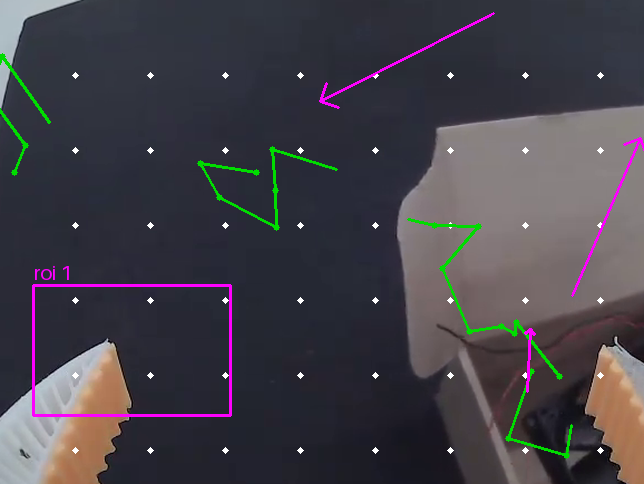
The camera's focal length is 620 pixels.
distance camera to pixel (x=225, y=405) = 16.7 inches
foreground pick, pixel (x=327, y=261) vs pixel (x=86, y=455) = Pixel (x=86, y=455)
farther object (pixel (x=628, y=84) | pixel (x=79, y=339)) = Pixel (x=628, y=84)
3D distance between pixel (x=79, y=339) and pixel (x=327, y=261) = 8.5 inches
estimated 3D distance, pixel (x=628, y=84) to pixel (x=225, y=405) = 23.4 inches
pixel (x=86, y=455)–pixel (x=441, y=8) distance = 29.4 inches
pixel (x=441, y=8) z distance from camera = 29.0 inches
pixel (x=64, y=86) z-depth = 25.8 inches
